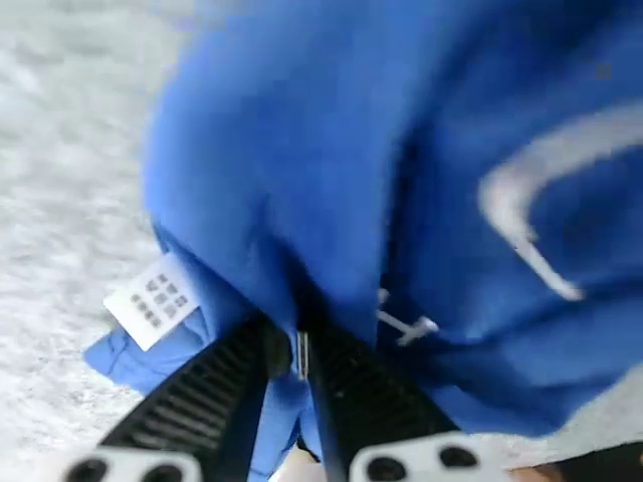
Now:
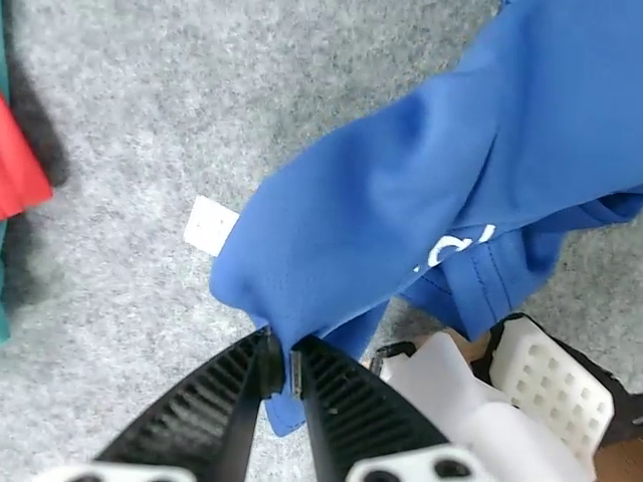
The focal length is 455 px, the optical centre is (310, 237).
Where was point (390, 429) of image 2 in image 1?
on the gripper
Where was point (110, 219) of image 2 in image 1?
out of view
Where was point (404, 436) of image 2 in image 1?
on the gripper
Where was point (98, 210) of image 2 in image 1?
out of view
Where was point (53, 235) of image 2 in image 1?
out of view
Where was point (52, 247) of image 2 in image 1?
out of view
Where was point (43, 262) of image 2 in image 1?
out of view
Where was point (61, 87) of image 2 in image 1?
out of view
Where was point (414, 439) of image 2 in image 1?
on the gripper
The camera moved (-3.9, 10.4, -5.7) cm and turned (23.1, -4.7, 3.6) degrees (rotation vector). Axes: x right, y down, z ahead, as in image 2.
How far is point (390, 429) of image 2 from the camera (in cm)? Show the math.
Same point in image 1: it moves with the camera, so can't triangulate
Estimated depth ≈ 8.5 cm
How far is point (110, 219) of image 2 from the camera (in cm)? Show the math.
Same point in image 1: out of view, so can't triangulate
Estimated depth ≈ 18.2 cm
